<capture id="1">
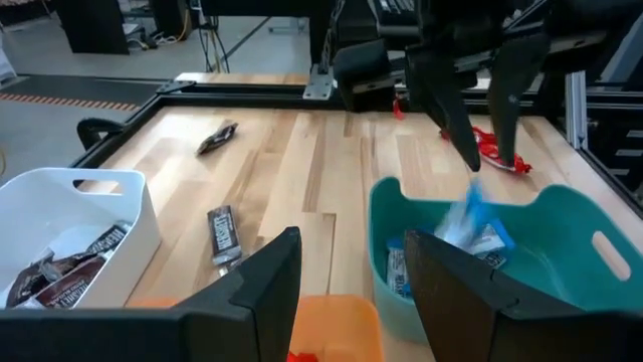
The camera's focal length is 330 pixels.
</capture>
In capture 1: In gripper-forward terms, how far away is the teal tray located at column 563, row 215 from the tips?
7.3 in

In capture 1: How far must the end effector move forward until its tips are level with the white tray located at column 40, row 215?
8.5 in

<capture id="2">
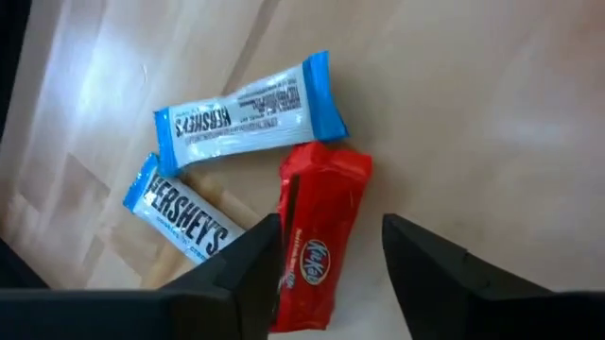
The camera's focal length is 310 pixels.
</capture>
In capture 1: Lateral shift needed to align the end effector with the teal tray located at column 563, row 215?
8.6 in right

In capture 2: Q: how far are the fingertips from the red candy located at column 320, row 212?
0.3 in

